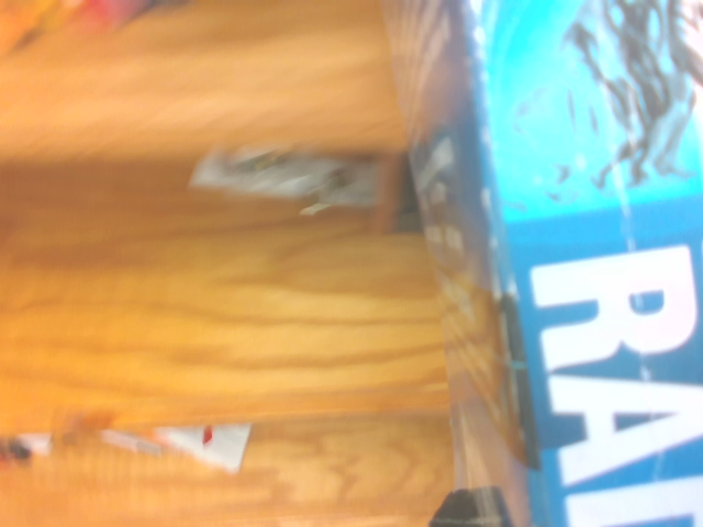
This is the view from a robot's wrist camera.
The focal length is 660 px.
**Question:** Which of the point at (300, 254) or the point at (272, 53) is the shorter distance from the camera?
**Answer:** point at (272, 53)

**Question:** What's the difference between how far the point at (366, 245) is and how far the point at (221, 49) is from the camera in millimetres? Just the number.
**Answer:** 307

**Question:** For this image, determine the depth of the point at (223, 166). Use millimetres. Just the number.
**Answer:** 575

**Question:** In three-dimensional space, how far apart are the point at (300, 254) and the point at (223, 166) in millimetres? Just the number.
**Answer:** 102

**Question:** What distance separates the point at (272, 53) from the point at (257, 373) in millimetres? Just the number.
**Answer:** 321

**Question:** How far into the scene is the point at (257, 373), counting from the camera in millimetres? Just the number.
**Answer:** 523

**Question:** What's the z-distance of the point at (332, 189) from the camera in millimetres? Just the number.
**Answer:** 574

